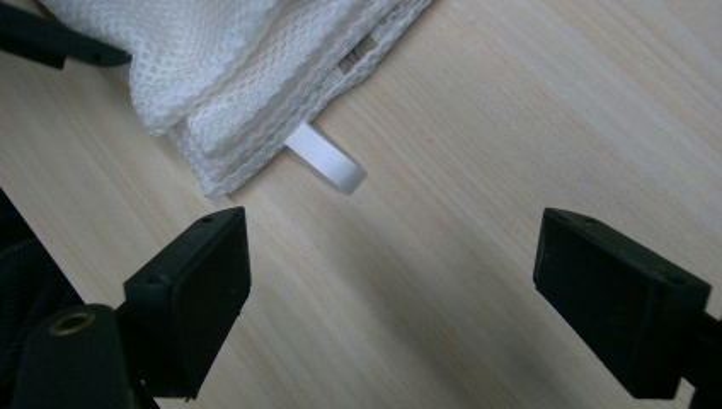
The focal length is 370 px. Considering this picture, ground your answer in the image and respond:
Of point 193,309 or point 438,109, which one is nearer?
point 193,309

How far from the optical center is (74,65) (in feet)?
0.531

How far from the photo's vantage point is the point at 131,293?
0.201ft

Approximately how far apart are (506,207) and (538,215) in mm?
11

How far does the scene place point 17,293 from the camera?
0.193 m

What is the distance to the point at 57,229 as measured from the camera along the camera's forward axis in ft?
0.526

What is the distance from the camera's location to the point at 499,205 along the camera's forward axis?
12.7cm

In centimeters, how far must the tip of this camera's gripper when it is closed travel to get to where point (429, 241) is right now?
2.5

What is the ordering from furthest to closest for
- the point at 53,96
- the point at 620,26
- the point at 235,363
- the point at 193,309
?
the point at 53,96
the point at 235,363
the point at 620,26
the point at 193,309

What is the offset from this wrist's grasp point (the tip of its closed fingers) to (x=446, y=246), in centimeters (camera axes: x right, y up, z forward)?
(2.2, -0.8, 1.8)

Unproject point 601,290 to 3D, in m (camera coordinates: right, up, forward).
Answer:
(0.048, -0.017, 0.073)

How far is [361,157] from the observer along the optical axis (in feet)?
0.448

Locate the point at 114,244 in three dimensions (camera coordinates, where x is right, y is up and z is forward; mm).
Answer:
(-103, -17, 155)

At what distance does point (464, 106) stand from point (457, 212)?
37mm

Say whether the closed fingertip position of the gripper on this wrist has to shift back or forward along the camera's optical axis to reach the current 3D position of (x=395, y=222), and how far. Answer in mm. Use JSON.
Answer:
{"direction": "forward", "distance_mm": 21}

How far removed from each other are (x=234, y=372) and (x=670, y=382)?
0.134 metres

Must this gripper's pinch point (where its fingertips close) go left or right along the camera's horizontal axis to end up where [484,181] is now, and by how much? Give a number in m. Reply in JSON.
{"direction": "right", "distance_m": 0.034}

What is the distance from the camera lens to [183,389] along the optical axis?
2.60 inches

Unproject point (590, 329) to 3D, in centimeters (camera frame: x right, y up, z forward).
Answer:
(4.8, -2.6, 7.7)

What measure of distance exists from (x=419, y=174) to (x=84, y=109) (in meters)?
0.147

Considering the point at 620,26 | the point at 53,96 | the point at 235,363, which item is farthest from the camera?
the point at 53,96

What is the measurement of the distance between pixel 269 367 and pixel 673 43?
0.179m

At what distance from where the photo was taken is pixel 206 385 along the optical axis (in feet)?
0.474

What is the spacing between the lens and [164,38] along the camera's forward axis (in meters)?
0.142

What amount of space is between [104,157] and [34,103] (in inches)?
1.78

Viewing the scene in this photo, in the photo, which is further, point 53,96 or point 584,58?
point 53,96

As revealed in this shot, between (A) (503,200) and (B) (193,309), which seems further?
(A) (503,200)
